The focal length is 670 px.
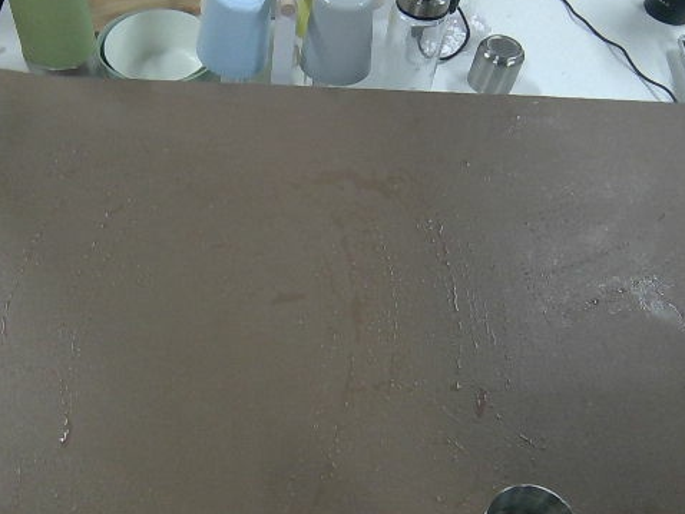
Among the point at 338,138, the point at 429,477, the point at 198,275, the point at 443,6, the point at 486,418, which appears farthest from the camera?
the point at 443,6

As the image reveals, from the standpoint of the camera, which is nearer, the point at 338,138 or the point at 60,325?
the point at 60,325

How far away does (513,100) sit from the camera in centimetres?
66.8

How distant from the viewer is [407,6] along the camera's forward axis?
65.2 cm

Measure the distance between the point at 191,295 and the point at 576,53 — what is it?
673 mm

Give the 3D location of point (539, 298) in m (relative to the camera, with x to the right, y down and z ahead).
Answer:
(0.154, 0.033, 0.529)

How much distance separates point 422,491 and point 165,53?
0.572 meters

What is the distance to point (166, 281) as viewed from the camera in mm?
491

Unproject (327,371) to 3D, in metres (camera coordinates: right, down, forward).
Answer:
(-0.011, 0.081, 0.466)

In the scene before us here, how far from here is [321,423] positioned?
1.453 feet

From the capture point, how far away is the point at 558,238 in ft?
1.868

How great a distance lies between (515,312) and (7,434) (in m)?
0.367

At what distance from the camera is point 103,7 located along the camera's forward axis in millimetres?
817

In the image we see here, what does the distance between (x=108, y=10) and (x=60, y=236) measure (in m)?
0.432

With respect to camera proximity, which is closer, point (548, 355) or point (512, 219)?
point (548, 355)

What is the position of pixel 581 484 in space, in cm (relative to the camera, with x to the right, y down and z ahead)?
(15.8, 15.1, 44.4)

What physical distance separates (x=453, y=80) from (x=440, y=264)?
382 mm

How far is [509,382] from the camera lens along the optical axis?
481mm

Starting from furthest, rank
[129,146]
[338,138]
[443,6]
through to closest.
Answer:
1. [443,6]
2. [338,138]
3. [129,146]

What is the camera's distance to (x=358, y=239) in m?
0.539

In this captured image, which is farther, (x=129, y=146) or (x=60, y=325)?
(x=129, y=146)

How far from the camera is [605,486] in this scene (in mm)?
445

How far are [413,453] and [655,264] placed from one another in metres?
0.277
